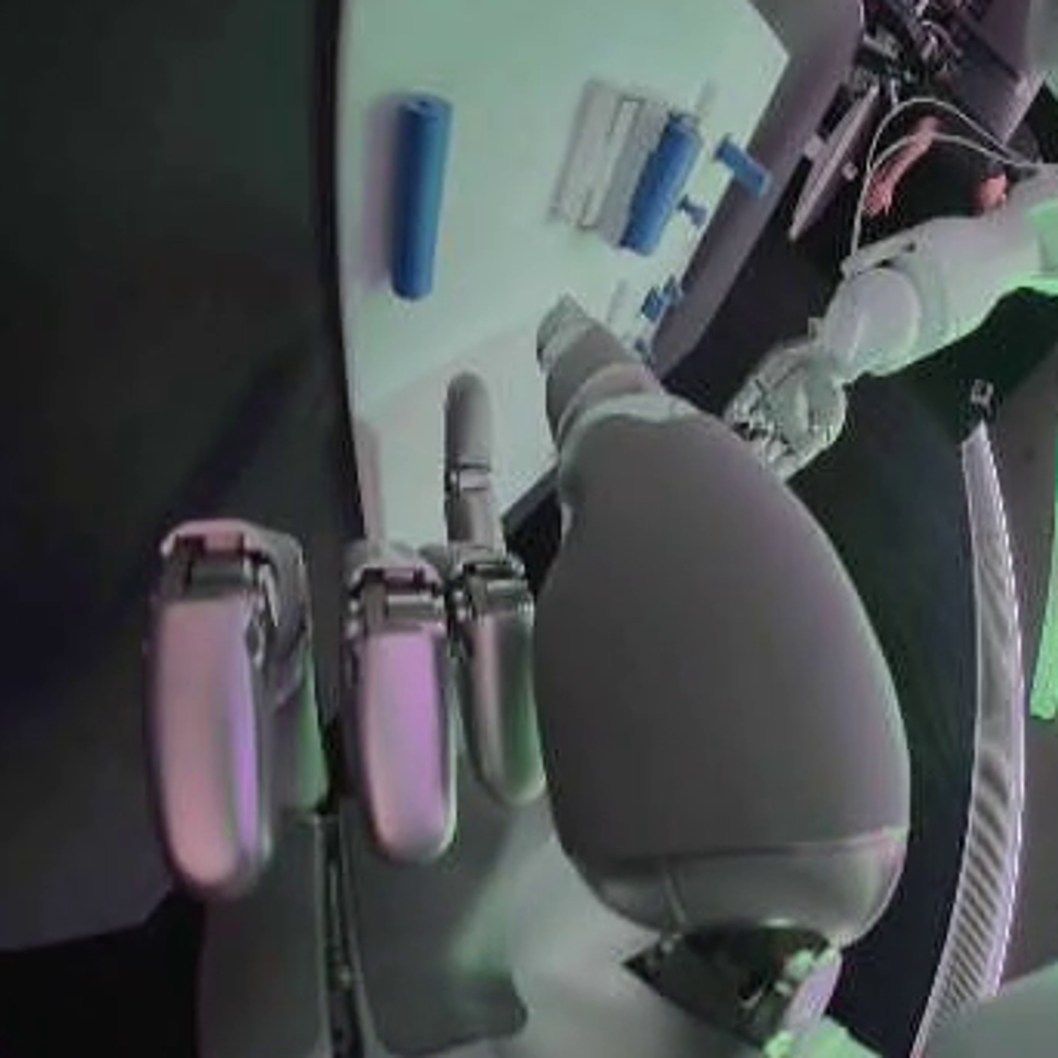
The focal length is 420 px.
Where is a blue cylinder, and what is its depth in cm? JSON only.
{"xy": [424, 124], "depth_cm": 8.7}
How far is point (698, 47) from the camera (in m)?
0.17
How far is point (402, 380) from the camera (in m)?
0.17
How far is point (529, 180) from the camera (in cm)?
15.2
